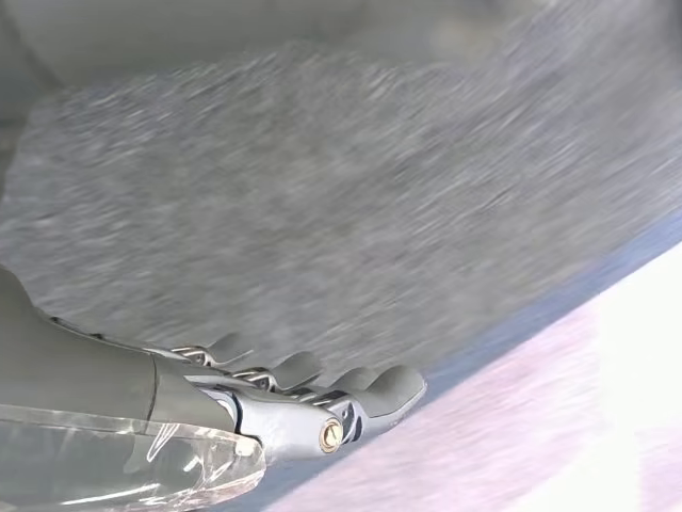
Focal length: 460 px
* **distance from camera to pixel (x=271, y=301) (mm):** 981
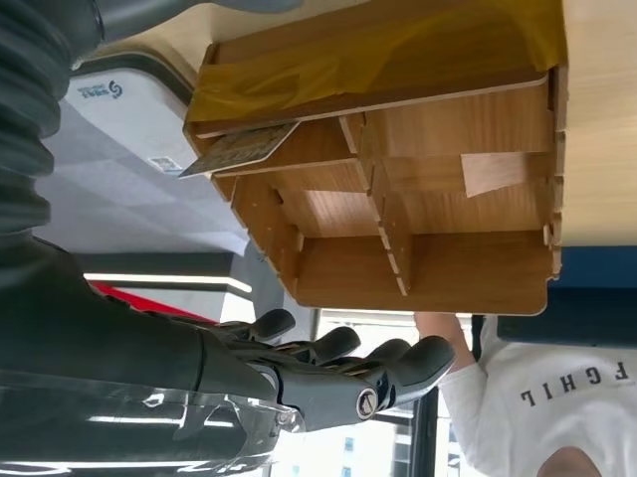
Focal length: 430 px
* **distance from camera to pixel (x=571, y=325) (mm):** 480
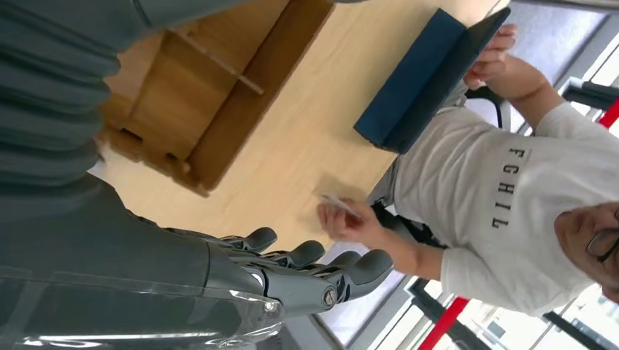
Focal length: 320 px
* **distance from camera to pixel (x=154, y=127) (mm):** 284
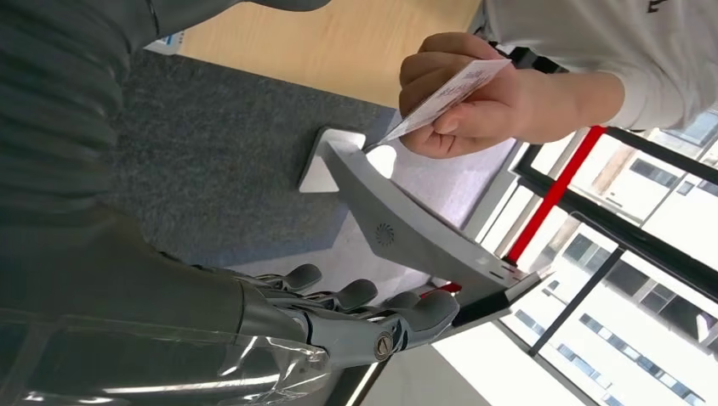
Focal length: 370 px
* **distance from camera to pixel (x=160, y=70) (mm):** 1046
